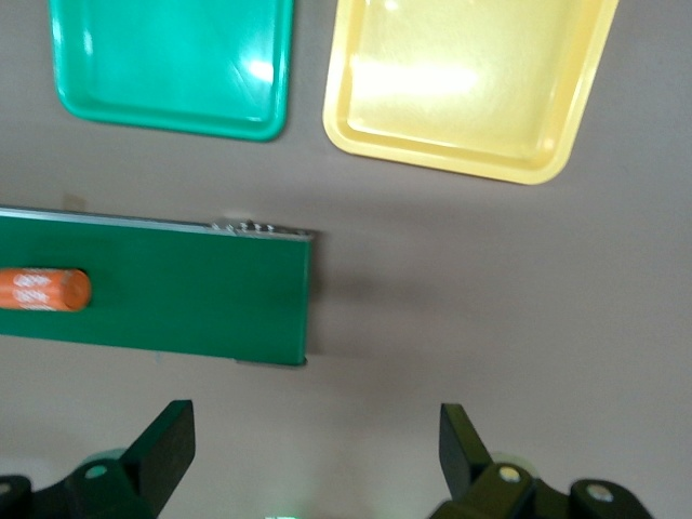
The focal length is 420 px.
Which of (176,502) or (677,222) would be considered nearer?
(677,222)

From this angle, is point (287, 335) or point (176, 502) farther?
point (176, 502)

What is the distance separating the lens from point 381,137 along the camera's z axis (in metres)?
0.470

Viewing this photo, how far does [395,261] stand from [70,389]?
0.500 meters

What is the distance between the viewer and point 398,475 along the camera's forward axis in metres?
0.606

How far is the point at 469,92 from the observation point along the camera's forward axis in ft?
1.492

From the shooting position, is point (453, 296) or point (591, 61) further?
point (453, 296)

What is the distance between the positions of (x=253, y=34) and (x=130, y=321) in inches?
13.80

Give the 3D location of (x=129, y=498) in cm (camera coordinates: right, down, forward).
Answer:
(-5.1, 5.5, 9.6)

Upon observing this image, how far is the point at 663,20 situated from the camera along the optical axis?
42.3 centimetres

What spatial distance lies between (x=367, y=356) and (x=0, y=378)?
1.737 feet

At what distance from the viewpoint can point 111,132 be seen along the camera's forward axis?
0.488 meters

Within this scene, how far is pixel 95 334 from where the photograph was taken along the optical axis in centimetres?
48.7

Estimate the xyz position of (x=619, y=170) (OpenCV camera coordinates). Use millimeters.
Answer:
(304, -103, 467)

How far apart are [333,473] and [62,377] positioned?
413 millimetres

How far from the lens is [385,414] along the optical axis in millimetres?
577

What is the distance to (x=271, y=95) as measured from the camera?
46.4 cm

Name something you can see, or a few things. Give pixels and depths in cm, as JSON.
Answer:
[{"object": "yellow tray", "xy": [464, 88], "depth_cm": 45.4}, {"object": "green tray", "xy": [174, 65], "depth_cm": 46.3}]
